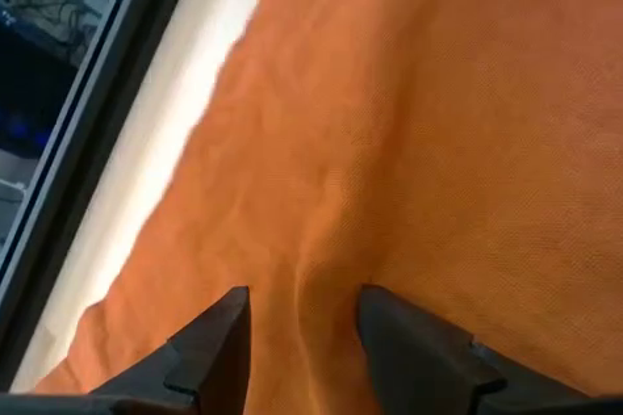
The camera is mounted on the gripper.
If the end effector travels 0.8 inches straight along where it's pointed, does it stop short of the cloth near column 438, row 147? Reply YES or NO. NO
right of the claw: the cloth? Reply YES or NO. YES
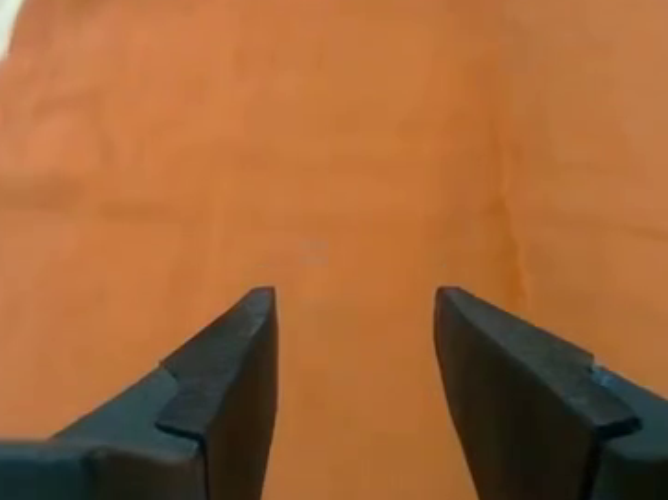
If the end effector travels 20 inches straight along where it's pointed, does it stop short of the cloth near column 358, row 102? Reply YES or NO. NO
